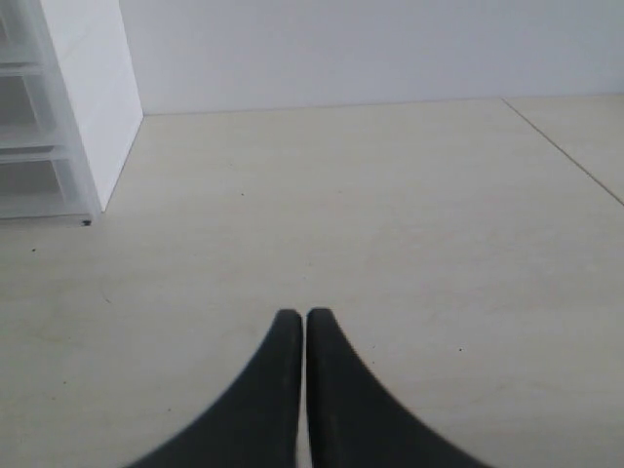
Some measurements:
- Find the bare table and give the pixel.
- [390, 214]
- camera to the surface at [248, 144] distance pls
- 59.0 centimeters
